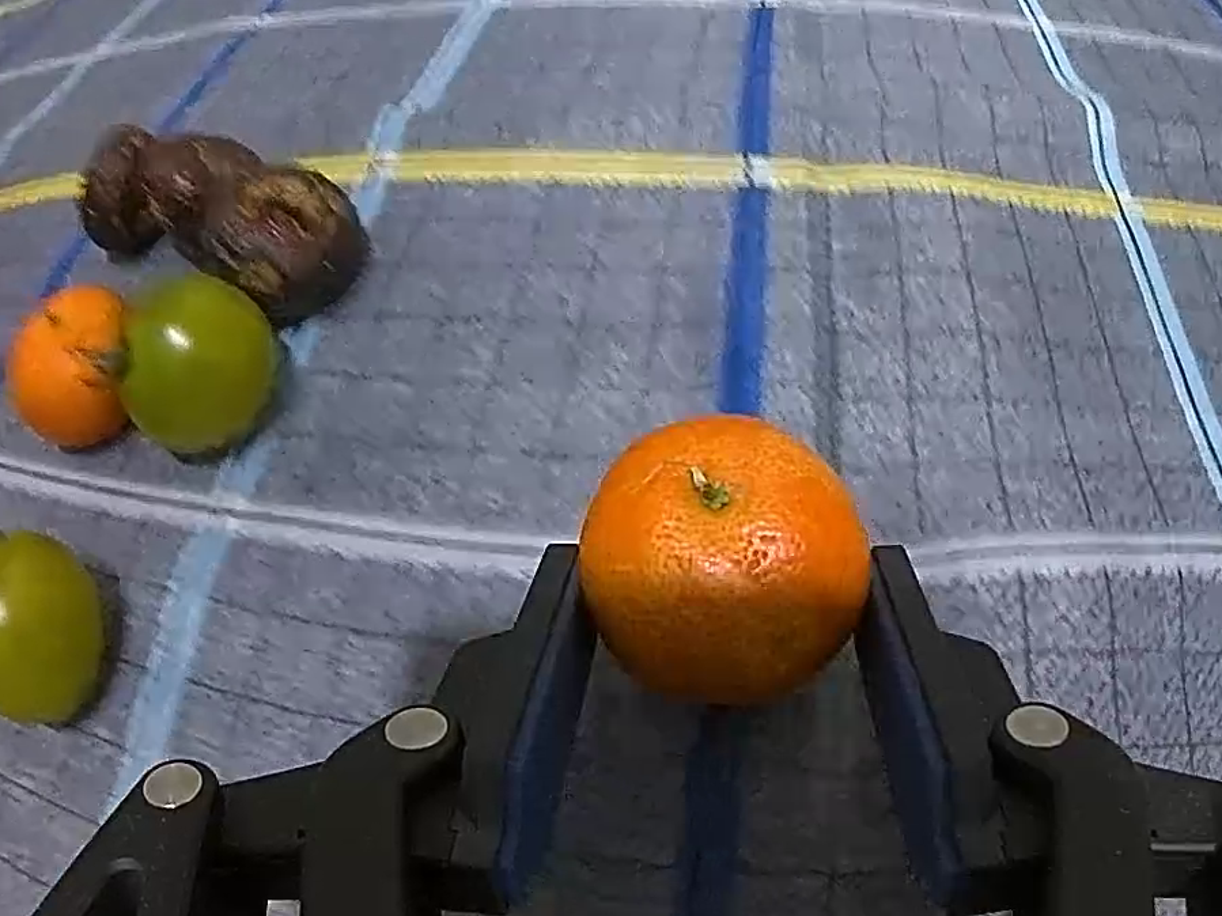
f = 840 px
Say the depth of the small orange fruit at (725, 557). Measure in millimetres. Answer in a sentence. The small orange fruit at (725, 557) sits about 99 millimetres away.
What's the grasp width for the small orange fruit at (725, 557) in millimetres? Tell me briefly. Somewhere near 39 millimetres.
